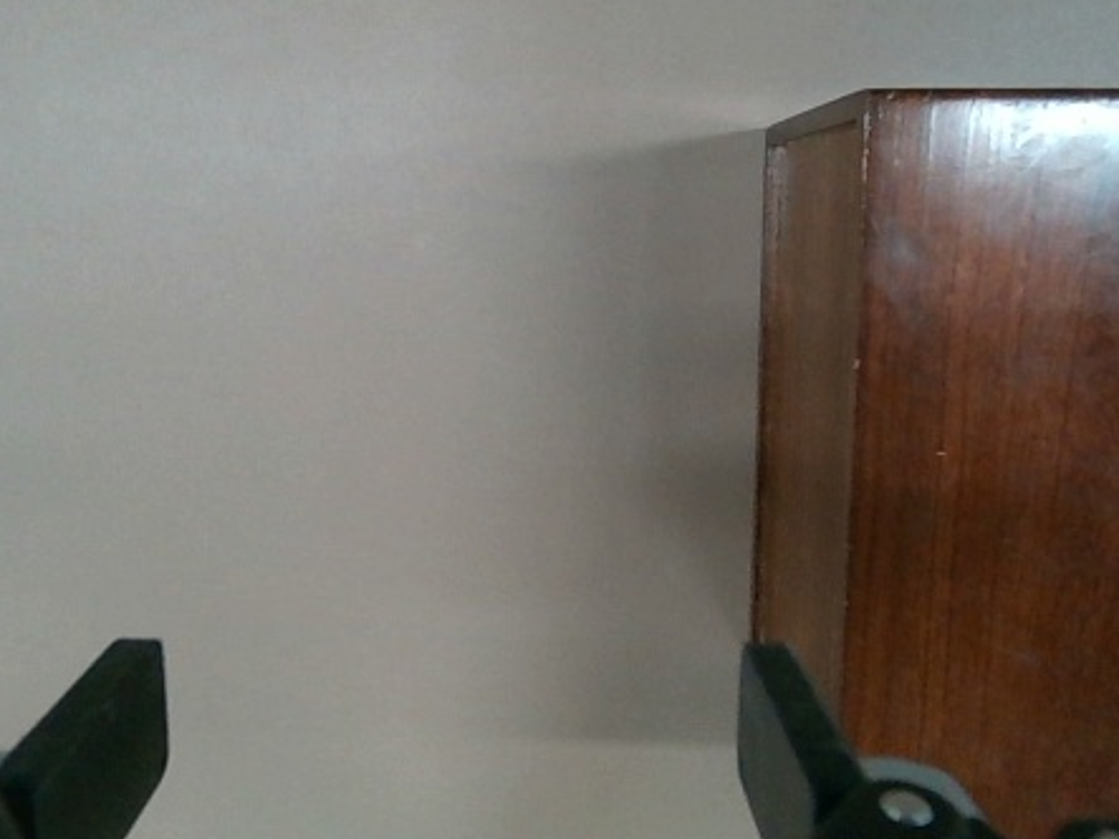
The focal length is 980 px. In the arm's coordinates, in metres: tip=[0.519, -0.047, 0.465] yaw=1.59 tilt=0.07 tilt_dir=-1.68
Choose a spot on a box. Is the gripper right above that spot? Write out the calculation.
Box: pixel (1062, 494)
Where the gripper would land: (546, 362)
Error right in the image ~ 0.225 m
Error up in the image ~ -0.033 m
Image right, in the arm's axes = (cos(yaw), sin(yaw)) = (cos(1.59), sin(1.59)) = (-0.019, 1.000)
Image up, in the arm's axes = (-sin(yaw), cos(yaw)) = (-1.000, -0.019)
Move = error right * image right + error up * image up = 0.225 * (-0.019, 1.000) + (-0.033) * (-1.000, -0.019) = (0.029, 0.226) m
Target = tip + move = (0.519, -0.047) + (0.029, 0.226) = (0.548, 0.179) m
Distance to move = sqrt(0.029**2 + 0.226**2) = 0.228 m
Lined up (within 0.02 m)? 0.228 >= 0.02, so no
